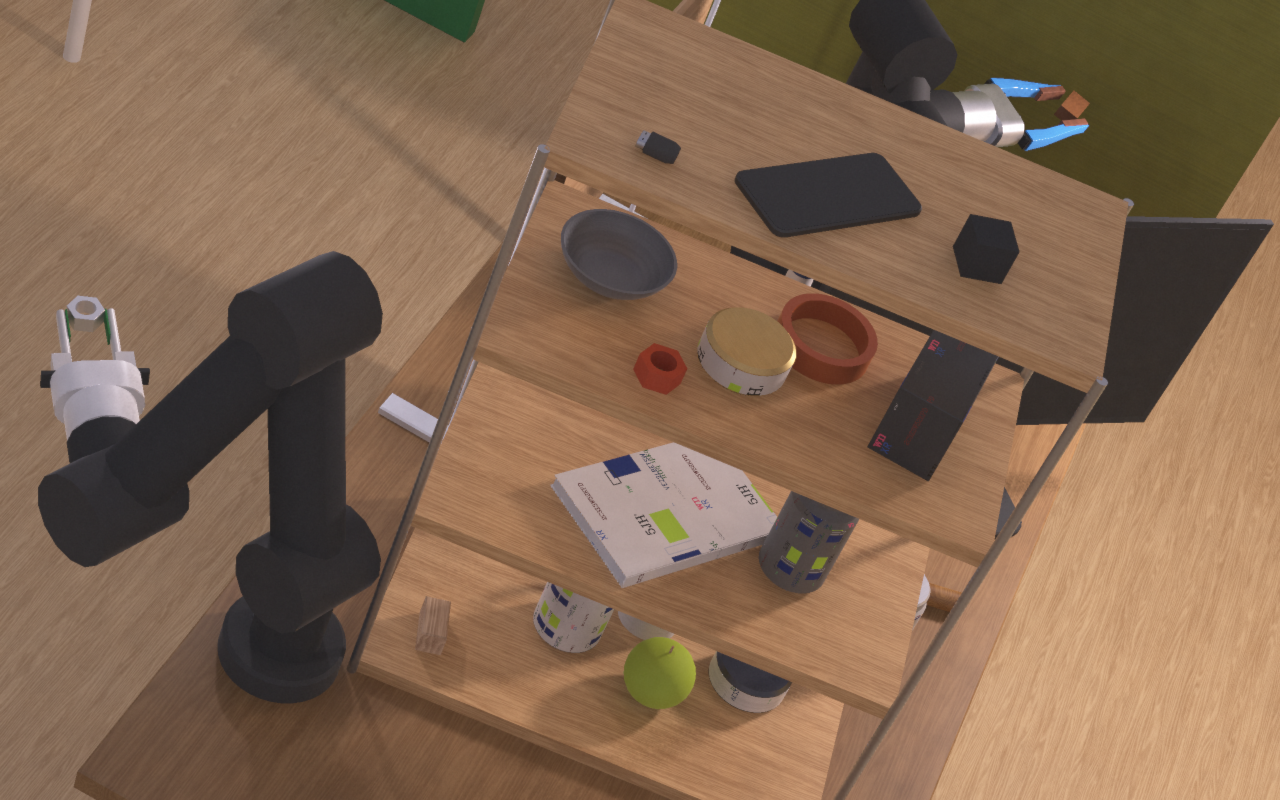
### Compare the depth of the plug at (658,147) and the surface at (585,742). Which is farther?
The surface at (585,742).

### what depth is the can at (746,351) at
215 cm.

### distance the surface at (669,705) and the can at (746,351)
47 cm.

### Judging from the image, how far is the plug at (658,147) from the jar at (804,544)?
48 cm.

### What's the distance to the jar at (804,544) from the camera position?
228 cm.

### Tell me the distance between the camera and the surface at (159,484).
219 cm.

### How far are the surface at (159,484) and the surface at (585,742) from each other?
52 cm.

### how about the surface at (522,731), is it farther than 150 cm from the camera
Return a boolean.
True

